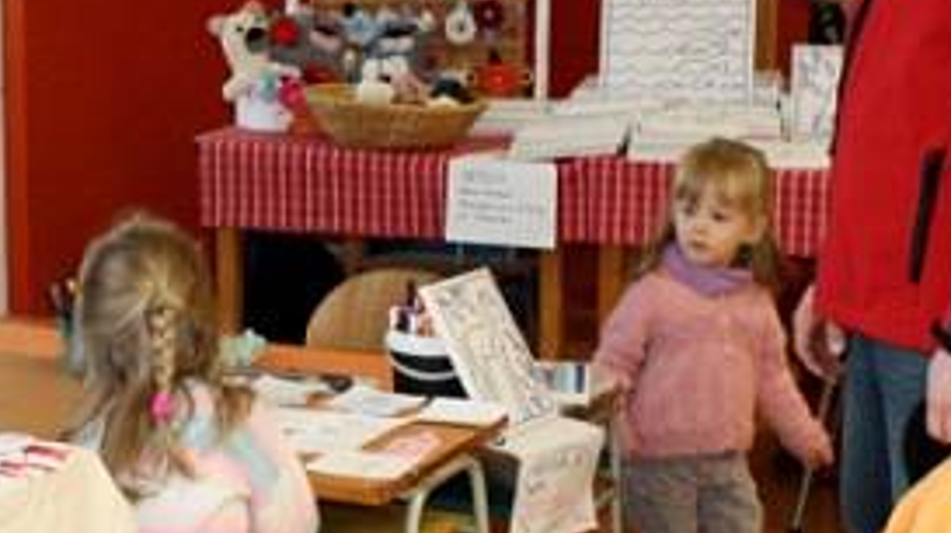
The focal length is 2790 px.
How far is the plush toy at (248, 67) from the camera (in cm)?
588.3
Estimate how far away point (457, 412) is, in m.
3.906
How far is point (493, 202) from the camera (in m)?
5.477
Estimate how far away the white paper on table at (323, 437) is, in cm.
378.3
